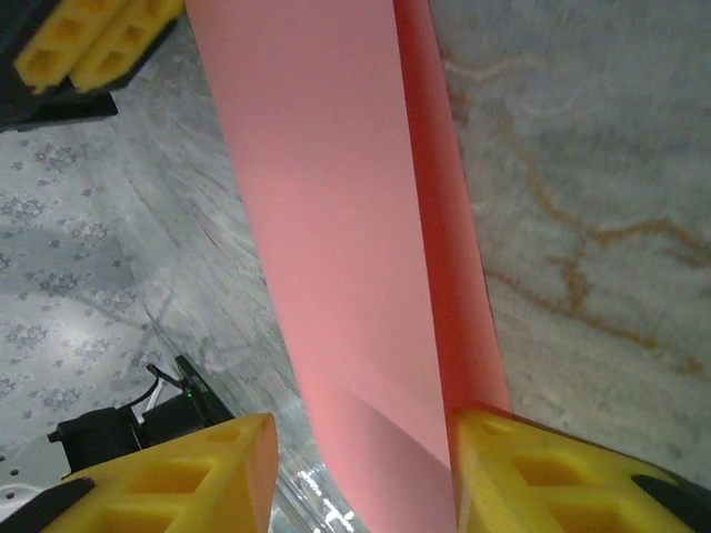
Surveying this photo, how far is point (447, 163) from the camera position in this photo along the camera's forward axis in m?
0.075

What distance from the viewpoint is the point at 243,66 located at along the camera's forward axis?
11.8 cm

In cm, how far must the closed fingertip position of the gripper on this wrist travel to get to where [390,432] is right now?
3.3

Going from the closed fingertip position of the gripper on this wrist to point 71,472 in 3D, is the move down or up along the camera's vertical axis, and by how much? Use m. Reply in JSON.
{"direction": "down", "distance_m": 0.142}

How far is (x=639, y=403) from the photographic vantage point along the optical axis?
0.210ft

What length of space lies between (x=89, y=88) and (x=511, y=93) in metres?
0.136

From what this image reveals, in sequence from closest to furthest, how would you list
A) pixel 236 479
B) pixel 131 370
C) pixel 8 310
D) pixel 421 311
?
pixel 236 479 < pixel 421 311 < pixel 8 310 < pixel 131 370

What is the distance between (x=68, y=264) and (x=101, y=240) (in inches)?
2.27

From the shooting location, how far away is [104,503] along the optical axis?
0.059m

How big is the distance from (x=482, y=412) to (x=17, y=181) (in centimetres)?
72.3

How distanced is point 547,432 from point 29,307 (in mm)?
748

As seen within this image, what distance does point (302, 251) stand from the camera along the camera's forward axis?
0.424 feet

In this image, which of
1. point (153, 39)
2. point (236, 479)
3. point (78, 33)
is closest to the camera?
point (236, 479)

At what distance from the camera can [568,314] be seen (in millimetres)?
68

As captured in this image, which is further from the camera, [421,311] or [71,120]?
[71,120]

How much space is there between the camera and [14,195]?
59.4 cm

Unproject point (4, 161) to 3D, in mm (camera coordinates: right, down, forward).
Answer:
(-477, -143, 582)

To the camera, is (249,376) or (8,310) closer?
(249,376)

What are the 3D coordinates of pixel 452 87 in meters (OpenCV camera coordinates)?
(0.015, -0.029, 0.069)

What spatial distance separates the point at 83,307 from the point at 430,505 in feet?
2.305

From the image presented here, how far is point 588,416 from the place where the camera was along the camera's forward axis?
0.073 m

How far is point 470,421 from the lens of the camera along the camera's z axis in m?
0.082

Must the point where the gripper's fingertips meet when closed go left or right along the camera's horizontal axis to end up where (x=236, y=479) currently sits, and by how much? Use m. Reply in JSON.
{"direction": "left", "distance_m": 0.020}

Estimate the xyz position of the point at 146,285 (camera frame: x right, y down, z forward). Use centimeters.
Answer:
(-28.1, 2.5, 57.4)

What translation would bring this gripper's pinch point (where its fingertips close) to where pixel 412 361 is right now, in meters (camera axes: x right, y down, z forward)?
(0.012, -0.014, 0.007)

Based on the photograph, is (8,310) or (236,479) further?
(8,310)

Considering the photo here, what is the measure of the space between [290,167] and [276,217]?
0.024 m
